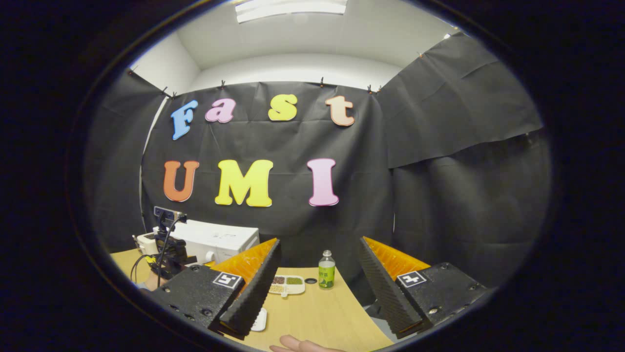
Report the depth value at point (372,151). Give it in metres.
about 0.852 metres
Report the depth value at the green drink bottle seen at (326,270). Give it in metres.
about 0.469 metres
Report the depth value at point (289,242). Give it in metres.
about 0.735 metres
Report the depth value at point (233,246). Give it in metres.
about 0.405 metres
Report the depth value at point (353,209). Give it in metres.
about 0.794 metres
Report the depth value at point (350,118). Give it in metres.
about 0.891 metres
